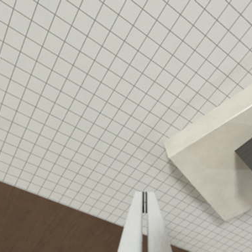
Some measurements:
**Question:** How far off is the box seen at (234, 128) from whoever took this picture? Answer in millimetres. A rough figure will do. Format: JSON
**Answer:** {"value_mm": 192}

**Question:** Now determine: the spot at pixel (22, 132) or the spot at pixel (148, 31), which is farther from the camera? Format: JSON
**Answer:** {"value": "spot at pixel (22, 132)"}

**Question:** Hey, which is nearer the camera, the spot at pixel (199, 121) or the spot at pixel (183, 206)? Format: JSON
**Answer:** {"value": "spot at pixel (199, 121)"}

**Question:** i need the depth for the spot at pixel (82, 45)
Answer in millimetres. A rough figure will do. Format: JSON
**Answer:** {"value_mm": 192}

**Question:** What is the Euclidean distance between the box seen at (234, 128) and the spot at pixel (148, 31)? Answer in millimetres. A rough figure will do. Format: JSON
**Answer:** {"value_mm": 138}

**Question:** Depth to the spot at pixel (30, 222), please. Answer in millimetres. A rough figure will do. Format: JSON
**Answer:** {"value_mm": 1588}

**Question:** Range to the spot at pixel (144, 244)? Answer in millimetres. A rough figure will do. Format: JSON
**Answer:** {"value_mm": 1730}

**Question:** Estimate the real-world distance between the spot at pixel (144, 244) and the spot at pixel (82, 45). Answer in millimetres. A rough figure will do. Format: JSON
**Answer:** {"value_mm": 1973}

